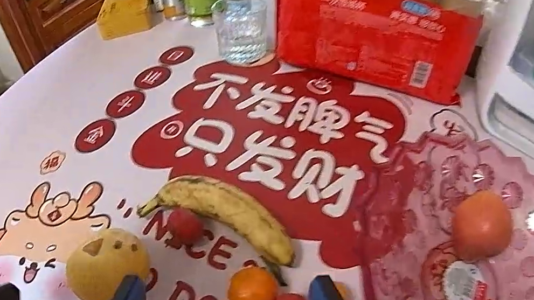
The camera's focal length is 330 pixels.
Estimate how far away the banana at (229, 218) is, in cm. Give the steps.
Actual size ≈ 13.6 cm
Edge pixels: (159, 189), (292, 244)
Apparent size = √((292 - 159)² + (244 - 189)²) = 144 px
Depth = focal length · actual size / apparent size = 330 · 13.6 / 144 = 31.2 cm
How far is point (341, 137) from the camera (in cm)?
37.6
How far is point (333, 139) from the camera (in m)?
0.37
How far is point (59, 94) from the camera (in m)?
0.48
